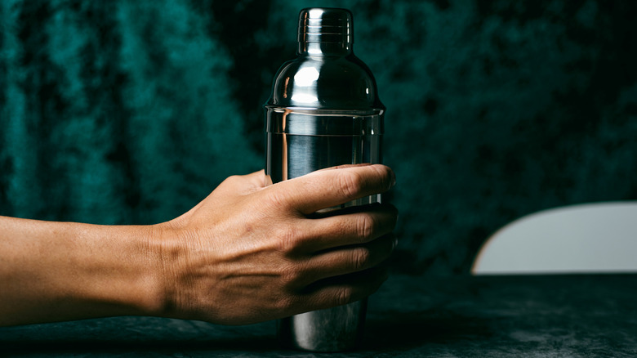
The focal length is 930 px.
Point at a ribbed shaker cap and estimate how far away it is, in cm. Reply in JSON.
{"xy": [326, 25], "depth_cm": 60.5}
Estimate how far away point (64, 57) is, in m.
0.899
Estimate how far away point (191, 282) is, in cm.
58.5
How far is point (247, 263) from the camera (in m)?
0.577
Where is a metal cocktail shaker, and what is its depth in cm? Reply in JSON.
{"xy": [324, 138], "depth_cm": 58.8}
